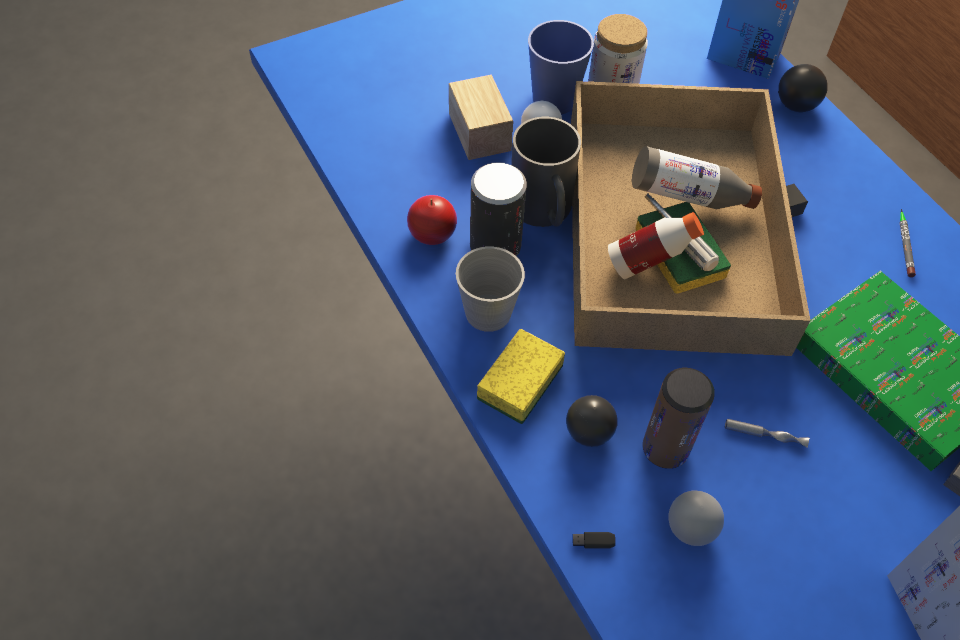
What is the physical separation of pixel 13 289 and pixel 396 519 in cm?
105.9

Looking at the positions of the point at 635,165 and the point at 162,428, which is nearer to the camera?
the point at 635,165

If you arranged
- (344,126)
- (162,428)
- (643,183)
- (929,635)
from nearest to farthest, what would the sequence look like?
1. (929,635)
2. (643,183)
3. (344,126)
4. (162,428)

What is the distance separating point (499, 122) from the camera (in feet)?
4.25

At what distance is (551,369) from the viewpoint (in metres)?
1.11

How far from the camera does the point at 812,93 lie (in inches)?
53.27

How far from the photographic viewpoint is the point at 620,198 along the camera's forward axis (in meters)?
1.30

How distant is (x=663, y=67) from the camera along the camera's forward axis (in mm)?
1451

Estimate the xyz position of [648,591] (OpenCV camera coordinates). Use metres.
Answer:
(0.173, 0.278, 0.999)

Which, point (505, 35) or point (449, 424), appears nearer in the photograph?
point (505, 35)

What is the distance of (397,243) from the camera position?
4.104 ft

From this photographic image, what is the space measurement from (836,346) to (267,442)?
125.7 cm

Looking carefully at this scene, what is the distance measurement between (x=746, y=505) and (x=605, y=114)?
0.59m

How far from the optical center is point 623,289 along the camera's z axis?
1.21m

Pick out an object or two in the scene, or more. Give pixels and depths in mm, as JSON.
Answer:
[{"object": "ball", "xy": [802, 88], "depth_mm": 1352}, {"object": "USB stick", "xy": [595, 540], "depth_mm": 1019}]

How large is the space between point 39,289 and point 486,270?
1.47 meters

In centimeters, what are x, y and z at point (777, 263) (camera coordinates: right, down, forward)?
(37.3, -7.1, 122.1)

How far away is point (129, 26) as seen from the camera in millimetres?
2757
